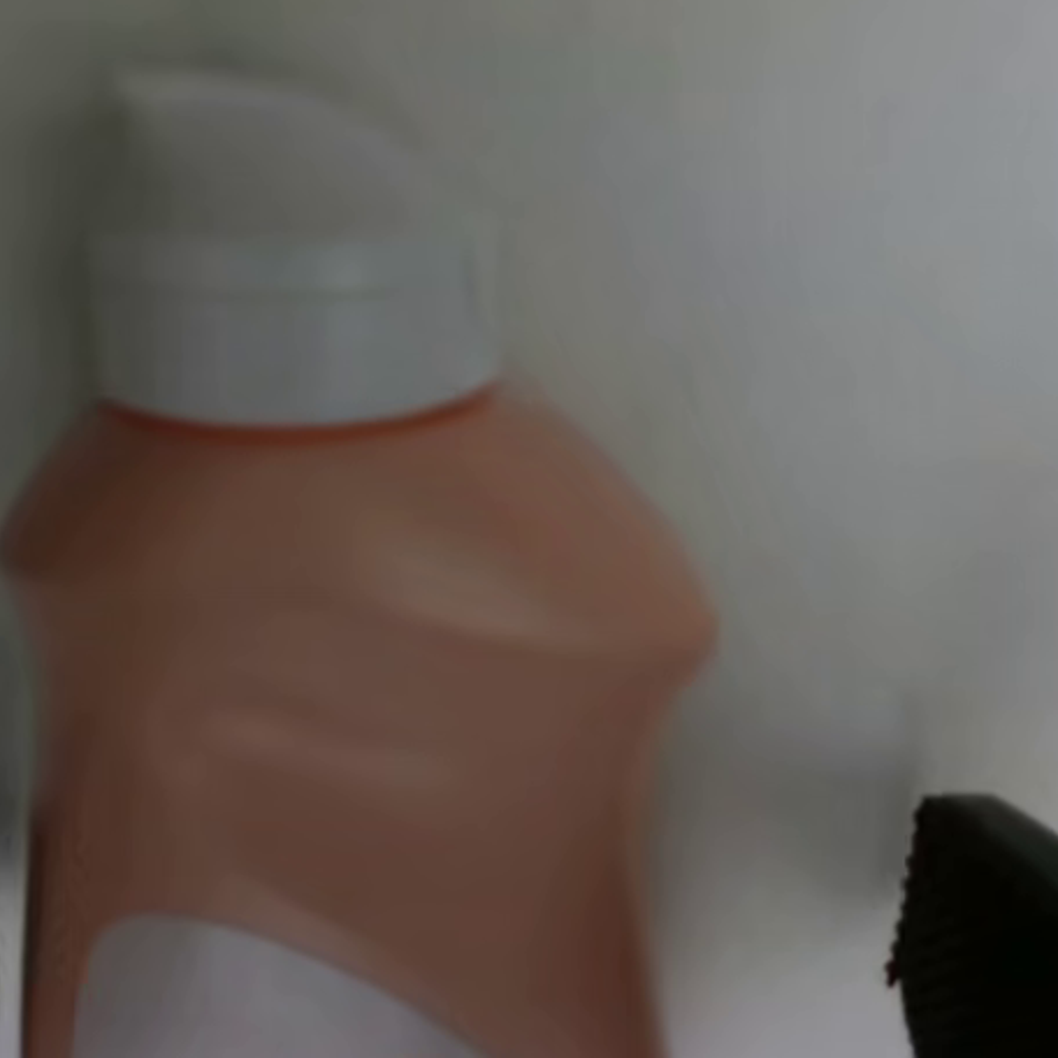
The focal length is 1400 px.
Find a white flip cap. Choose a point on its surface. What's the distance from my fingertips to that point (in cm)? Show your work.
Where the fingertips would meet: at (436, 851), depth ≈ 12.4 cm
White flip cap: at (295, 279), depth ≈ 10.8 cm
Ahead = object depth − fingertip depth = 10.8 − 12.4 = -1.6 cm
Right of the fingertips ≈ -1.1 cm
Down from the fingertips ≈ -4.8 cm
Straight-line distance = √(ahead² + right² + down²) = √((-1.6)² + (-1.1)² + (-4.8)²) = 5.2 cm
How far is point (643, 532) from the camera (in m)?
0.117
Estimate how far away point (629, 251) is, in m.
0.110
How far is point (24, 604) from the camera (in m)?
0.119
